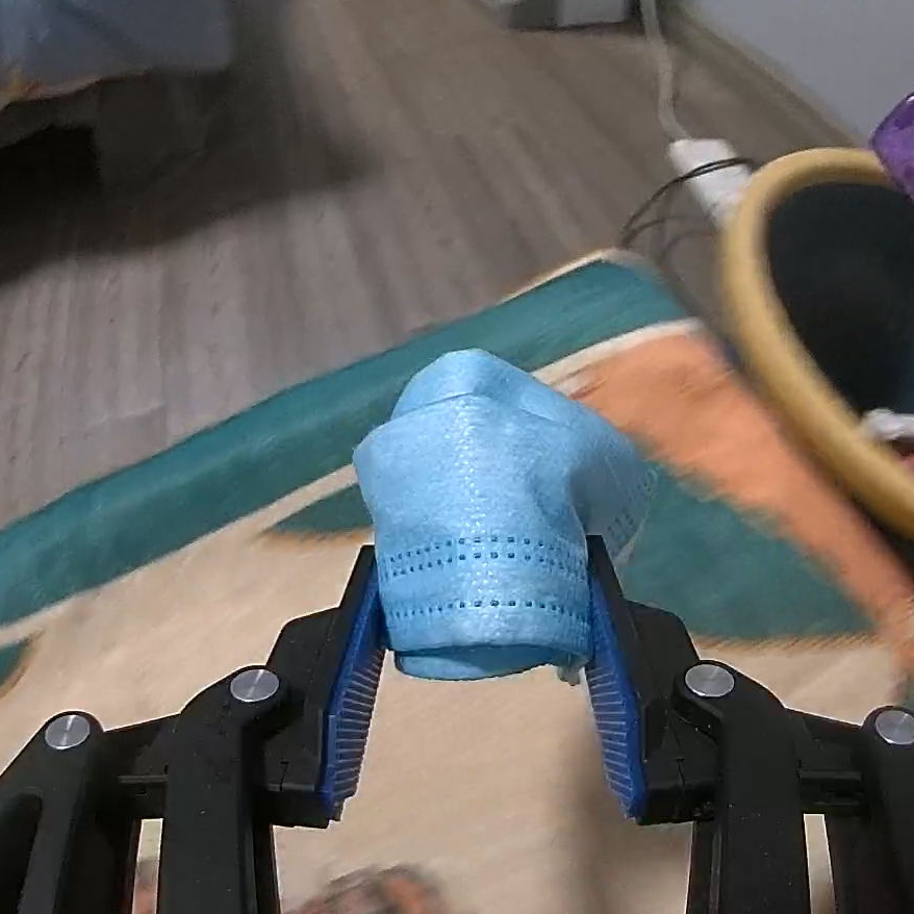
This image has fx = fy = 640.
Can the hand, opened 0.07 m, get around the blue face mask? Yes
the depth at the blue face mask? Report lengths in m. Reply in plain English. Close to 0.103 m.
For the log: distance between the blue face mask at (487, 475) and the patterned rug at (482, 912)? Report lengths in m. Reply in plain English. Roughly 0.157 m in a straight line.
